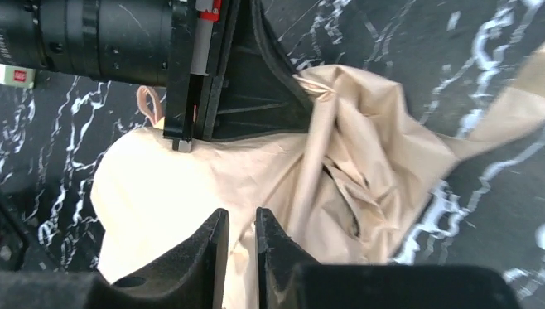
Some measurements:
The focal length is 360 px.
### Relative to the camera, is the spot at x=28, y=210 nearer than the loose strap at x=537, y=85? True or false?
false

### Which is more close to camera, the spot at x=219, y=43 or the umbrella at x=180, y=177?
the spot at x=219, y=43

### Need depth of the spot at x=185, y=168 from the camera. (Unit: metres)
0.193 m

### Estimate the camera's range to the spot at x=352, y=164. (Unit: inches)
8.7 in

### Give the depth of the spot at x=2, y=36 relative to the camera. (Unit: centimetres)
15.4 cm

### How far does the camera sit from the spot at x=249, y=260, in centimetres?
17.2 cm

